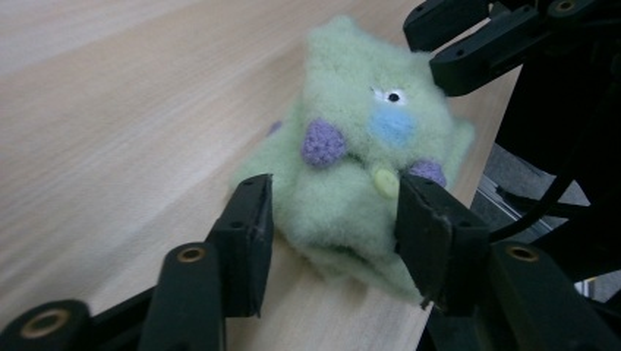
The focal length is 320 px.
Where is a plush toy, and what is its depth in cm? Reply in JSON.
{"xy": [363, 160], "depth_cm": 11.5}
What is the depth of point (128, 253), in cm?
10.6
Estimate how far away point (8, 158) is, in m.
0.11
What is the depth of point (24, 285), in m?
0.09
